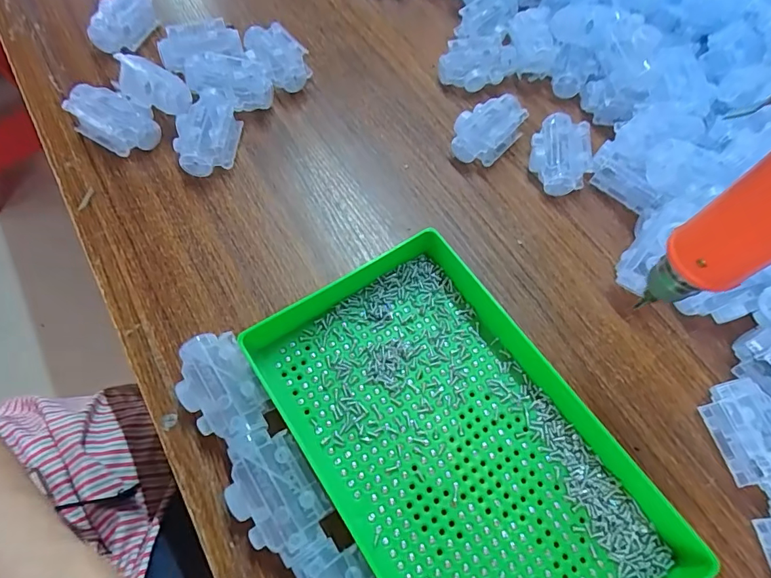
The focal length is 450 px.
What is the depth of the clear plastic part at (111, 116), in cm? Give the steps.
Edges: (64, 99), (156, 146)
True span ≈ 8.3 cm
Apparent span = √((156 - 64)² + (146 - 99)²) = 103 px
Depth = focal length · true span / apparent span = 450 · 8.3 / 103 = 36.3 cm
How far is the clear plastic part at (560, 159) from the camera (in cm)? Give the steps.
Edges: (560, 112), (560, 196)
True span ≈ 7.1 cm
Apparent span = 196 - 112 = 84 px
Depth = focal length · true span / apparent span = 450 · 7.1 / 84 = 38.0 cm
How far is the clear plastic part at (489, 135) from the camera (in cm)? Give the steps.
Edges: (516, 98), (456, 158)
True span ≈ 7.3 cm
Apparent span = √((516 - 456)² + (158 - 98)²) = 85 px
Depth = focal length · true span / apparent span = 450 · 7.3 / 85 = 38.6 cm
